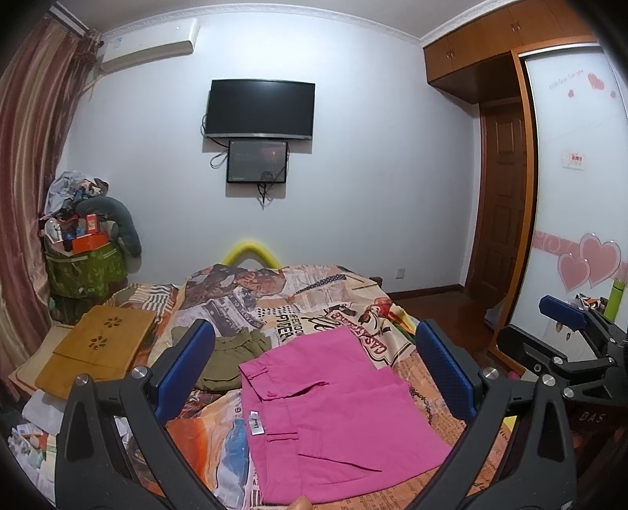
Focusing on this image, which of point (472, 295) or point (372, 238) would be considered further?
point (472, 295)

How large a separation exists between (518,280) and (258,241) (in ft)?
5.714

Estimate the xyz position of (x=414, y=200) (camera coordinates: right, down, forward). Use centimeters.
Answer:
(86.1, -45.6, 191.9)

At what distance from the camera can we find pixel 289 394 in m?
0.397

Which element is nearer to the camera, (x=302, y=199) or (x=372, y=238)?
(x=302, y=199)

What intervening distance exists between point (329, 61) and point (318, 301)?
68.81 inches

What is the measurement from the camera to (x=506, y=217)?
5.566ft

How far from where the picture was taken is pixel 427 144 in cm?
180.7

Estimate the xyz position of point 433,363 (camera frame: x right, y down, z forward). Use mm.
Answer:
(54, 50, 92)

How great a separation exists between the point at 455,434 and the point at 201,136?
1891 mm

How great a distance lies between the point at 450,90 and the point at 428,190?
3.530 ft

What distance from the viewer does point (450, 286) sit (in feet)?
7.602

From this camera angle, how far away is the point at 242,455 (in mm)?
249

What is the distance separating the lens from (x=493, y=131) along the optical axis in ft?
5.431

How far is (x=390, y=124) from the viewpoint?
66.22 inches

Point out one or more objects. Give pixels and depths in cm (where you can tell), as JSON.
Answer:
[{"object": "wooden lap tray", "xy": [98, 348]}, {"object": "printed bedspread", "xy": [298, 297], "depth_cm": 88.0}, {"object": "olive green garment", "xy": [232, 360], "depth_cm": 54.1}]

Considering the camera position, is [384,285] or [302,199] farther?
[384,285]

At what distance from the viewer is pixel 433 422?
0.348 metres
